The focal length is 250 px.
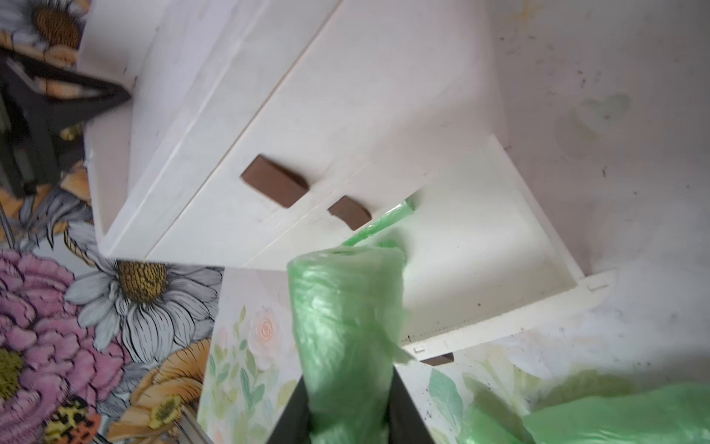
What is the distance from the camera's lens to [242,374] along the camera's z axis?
463mm

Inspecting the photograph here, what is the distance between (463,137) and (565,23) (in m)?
0.193

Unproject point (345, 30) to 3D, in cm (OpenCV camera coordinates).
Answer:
(-0.1, -7.3, 9.6)

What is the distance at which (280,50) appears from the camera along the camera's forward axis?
95 millimetres

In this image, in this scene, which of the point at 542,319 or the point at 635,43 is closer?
the point at 542,319

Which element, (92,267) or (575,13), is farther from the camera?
(92,267)

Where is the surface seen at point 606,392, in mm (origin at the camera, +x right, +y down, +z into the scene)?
(202, 117, 193)

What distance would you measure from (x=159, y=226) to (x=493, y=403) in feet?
1.013

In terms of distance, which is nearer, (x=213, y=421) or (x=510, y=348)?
(x=510, y=348)

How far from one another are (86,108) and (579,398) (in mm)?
473

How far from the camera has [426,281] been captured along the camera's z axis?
284 mm

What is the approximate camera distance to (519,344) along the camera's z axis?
0.750ft

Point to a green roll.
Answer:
[346,318]

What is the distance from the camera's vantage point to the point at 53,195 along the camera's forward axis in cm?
41.2

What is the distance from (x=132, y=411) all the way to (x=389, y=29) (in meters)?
0.734

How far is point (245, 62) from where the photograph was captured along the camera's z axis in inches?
3.70

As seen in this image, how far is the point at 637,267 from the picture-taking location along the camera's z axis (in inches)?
7.62

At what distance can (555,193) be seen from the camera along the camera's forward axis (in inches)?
9.05
